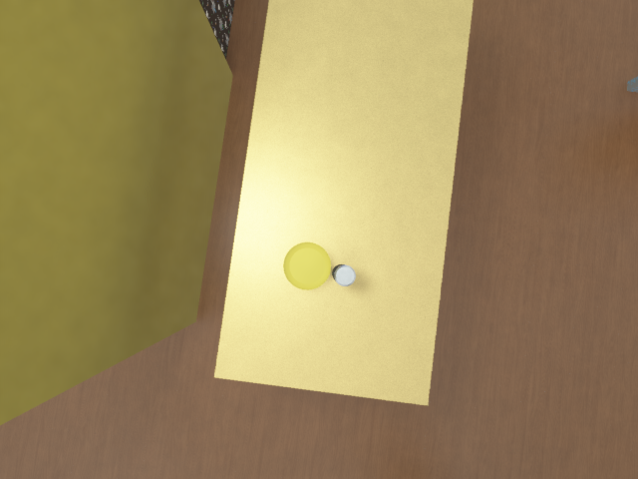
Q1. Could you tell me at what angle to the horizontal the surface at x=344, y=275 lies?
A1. 0 deg

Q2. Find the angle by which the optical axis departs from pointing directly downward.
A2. 3 deg

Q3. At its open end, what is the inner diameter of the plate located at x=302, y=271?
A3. 0.132m

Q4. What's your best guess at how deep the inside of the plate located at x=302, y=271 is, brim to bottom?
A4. 0.011m

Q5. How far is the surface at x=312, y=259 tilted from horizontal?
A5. 0 deg

